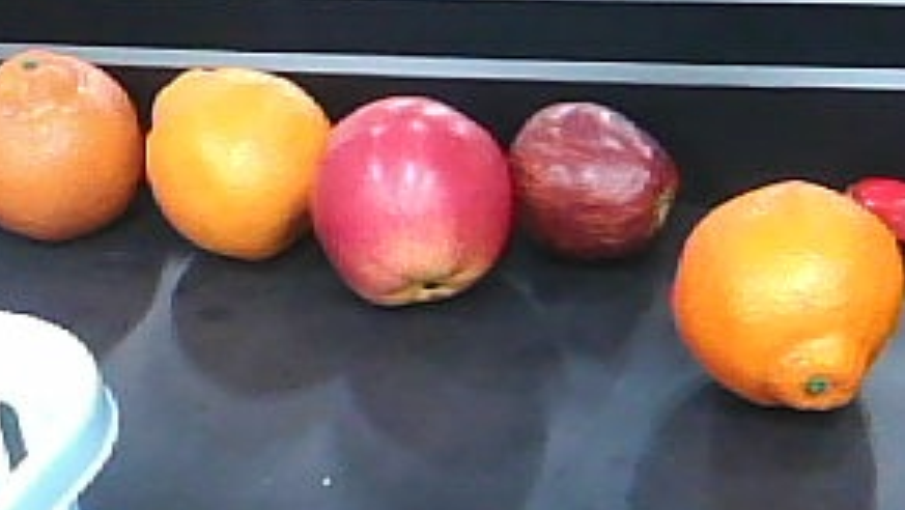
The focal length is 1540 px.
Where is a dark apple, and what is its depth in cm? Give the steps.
Location: (592, 175)
Edge pixels: (514, 181), (676, 181)
Span in pixels = 676 - 514 = 162 px
Actual span ~ 7.6 cm
Distance = focal length * actual span / span in pixels = 1540 * 7.6 / 162 = 72.2 cm
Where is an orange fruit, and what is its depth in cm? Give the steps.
Location: (791, 275)
Edge pixels: (736, 394), (836, 193)
Span in pixels = sqrt((836 - 736)**2 + (394 - 193)**2) = 225 px
Actual span ~ 8.9 cm
Distance = focal length * actual span / span in pixels = 1540 * 8.9 / 225 = 60.9 cm
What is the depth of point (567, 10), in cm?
85.3
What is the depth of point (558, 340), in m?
0.70
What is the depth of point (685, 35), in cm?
84.8
